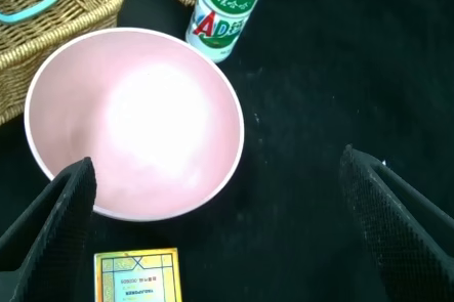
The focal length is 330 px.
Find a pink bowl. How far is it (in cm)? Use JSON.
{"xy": [133, 104], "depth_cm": 28.9}
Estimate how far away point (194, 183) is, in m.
0.259
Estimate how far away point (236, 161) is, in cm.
23.4
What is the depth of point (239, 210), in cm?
29.3
